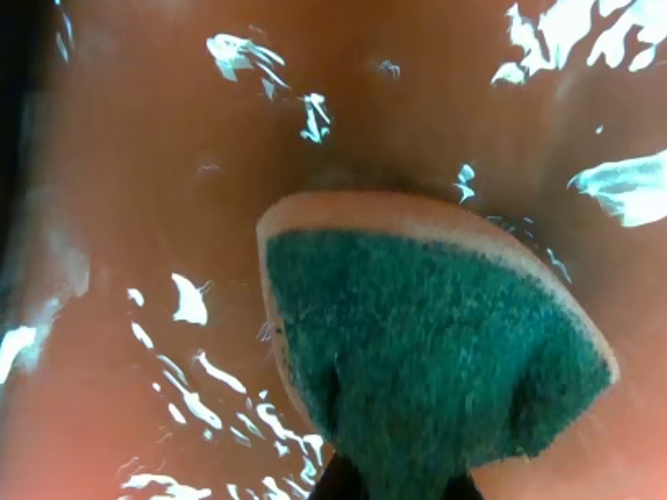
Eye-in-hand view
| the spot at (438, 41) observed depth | 7.7 centimeters. |
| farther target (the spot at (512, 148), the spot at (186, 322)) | The spot at (186, 322). |
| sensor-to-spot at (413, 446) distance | 6.9 centimeters. |
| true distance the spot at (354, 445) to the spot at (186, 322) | 4.4 centimeters. |
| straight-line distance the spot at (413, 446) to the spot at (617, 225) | 4.9 centimeters. |
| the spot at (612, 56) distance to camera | 7.4 centimeters. |
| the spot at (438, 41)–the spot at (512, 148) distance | 2.0 centimeters. |
